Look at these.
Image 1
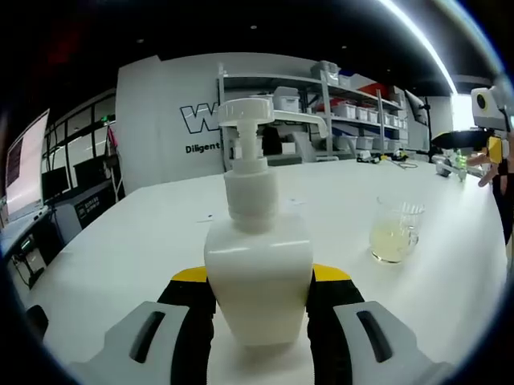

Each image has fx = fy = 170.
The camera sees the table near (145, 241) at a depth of 1.0 feet.
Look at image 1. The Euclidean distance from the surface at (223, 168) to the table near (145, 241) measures 8.0 feet.
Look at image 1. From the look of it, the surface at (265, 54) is 7.2 feet from the camera.
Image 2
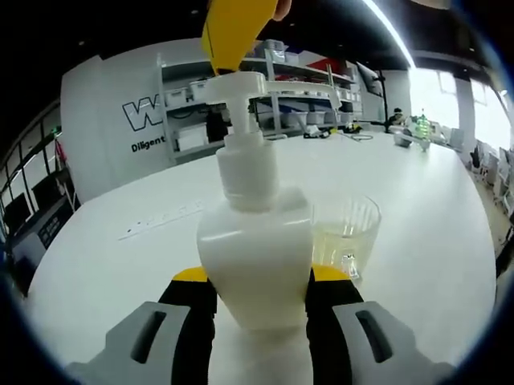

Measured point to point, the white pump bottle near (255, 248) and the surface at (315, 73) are 11.9 feet apart.
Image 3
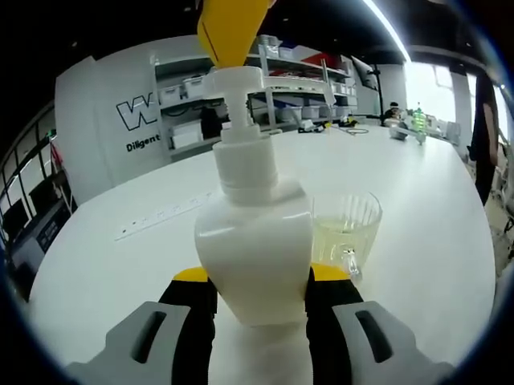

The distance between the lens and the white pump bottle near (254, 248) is 0.2 feet.
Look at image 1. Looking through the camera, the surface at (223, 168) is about 8.7 feet away.
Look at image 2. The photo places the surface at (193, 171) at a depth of 2.3 feet.
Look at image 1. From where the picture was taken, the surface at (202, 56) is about 6.6 feet away.
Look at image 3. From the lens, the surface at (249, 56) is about 5.7 feet away.
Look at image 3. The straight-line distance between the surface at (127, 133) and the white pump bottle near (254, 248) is 8.9 feet.
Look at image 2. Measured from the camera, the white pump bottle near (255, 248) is 0.2 feet away.
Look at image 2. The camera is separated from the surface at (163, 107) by 4.9 feet.
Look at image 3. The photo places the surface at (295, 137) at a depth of 3.2 feet.
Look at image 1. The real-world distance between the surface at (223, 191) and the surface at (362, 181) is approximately 1.8 feet.
